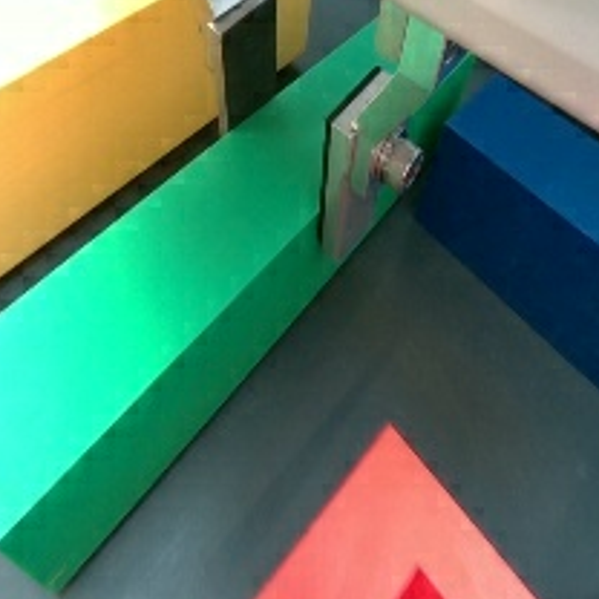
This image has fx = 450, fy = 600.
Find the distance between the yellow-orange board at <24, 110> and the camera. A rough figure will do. The depth is 13 cm.
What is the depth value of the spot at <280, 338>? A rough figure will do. It's 16 cm away.
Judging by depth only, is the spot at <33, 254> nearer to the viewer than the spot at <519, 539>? nope
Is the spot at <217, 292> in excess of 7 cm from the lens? yep
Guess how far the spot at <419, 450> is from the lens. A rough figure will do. 14 cm from the camera.
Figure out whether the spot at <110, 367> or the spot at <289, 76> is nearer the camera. The spot at <110, 367> is closer.
